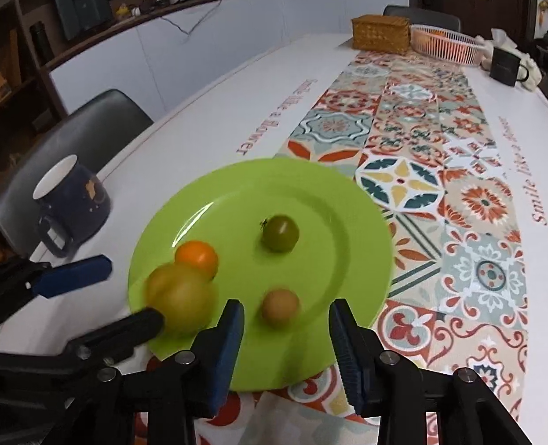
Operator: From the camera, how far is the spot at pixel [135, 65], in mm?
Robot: Somewhere near 811 millimeters.
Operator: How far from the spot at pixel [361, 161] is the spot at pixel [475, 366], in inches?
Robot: Roughly 9.3 inches in a straight line.
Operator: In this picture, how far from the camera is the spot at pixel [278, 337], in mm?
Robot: Looks like 166 millimeters.
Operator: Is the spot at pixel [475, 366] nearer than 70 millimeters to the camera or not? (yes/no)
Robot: no
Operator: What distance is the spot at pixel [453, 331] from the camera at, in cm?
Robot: Roughly 15.2 centimeters from the viewpoint.
